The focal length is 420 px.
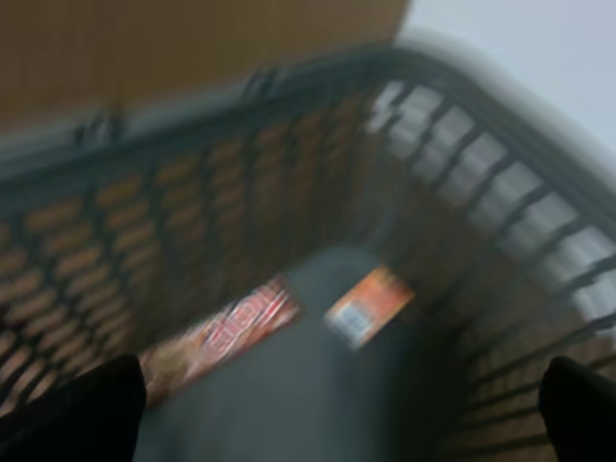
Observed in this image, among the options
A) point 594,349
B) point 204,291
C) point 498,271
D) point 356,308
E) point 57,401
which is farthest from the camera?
point 356,308

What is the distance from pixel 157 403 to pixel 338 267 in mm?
228

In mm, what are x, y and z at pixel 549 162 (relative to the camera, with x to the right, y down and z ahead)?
(176, -50, 288)

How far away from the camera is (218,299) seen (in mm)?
425

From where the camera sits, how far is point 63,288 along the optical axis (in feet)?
0.958

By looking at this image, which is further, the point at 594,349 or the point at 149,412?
the point at 149,412

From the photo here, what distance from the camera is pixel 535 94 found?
1.506 ft

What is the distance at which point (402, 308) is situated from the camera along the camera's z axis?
0.465 m

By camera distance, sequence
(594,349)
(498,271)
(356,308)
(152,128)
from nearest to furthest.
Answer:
(152,128) → (594,349) → (498,271) → (356,308)

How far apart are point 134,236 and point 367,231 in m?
0.268

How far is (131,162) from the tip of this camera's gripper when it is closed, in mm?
209

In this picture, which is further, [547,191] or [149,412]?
[149,412]

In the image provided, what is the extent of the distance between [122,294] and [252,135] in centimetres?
16.1

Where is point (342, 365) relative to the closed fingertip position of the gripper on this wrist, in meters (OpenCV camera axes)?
(0.028, 0.102, 0.326)

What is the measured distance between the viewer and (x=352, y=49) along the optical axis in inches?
13.07

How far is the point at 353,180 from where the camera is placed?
0.427 meters

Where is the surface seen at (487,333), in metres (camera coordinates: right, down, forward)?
(0.179, 0.102, 0.403)

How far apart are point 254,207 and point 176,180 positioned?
0.086m

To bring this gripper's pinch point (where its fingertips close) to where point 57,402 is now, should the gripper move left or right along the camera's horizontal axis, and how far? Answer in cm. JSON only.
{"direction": "left", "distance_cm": 4.9}

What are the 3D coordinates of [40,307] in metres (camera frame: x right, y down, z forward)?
(-0.178, 0.051, 0.292)

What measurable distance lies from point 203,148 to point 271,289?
207mm

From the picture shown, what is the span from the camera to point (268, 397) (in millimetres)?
395

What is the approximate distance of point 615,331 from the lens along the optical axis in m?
0.269

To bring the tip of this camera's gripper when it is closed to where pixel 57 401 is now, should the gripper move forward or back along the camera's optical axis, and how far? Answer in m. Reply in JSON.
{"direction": "back", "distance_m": 0.021}

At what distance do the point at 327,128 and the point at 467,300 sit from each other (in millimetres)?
221

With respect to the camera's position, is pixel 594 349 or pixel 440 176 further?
pixel 440 176

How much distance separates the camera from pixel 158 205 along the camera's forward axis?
0.293 m
